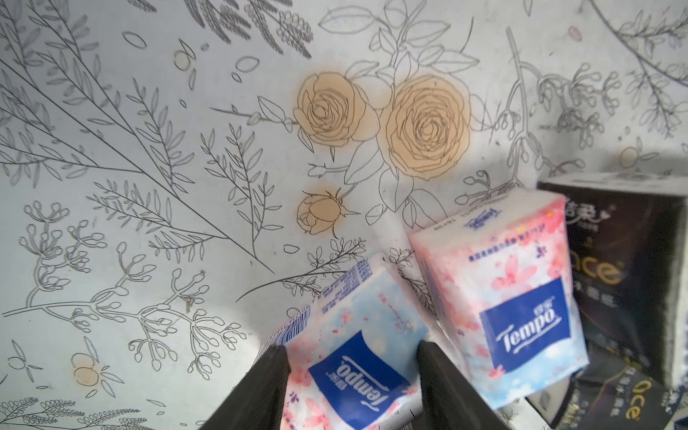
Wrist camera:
**Question:** Distance of the floral table at pixel (x=149, y=149) from the lens?
**Answer:** approximately 0.096 m

**Question:** How far back from the lens is the black packet at pixel (x=625, y=261)?
**Answer:** approximately 0.079 m

**Question:** Quick one: depth of the pink-and-blue packet at pixel (x=357, y=335)?
**Answer:** approximately 0.087 m

